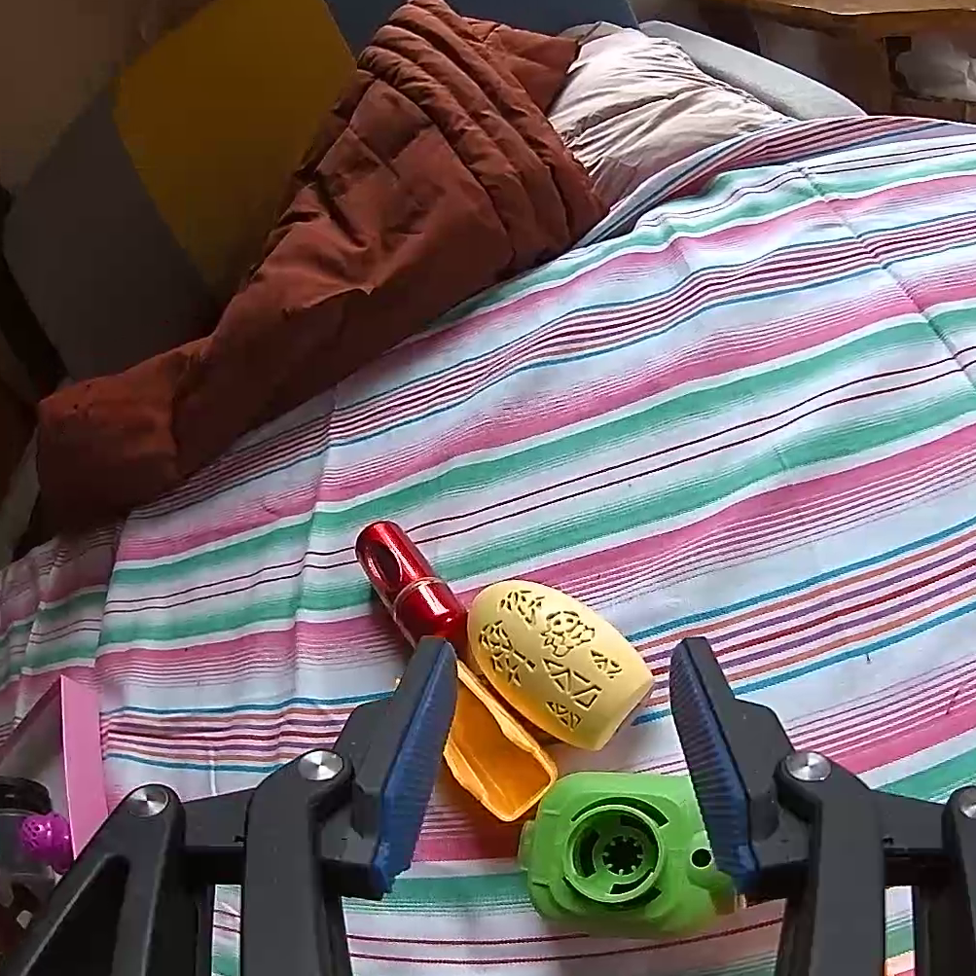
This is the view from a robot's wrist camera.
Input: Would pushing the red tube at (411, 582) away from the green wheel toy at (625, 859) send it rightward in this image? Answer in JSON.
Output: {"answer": "no"}
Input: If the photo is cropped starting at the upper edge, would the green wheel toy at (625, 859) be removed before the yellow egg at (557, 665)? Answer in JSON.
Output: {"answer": "no"}
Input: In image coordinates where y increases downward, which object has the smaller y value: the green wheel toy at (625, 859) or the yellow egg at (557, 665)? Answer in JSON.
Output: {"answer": "the yellow egg"}
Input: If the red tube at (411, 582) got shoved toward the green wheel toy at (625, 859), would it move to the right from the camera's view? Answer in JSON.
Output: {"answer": "yes"}
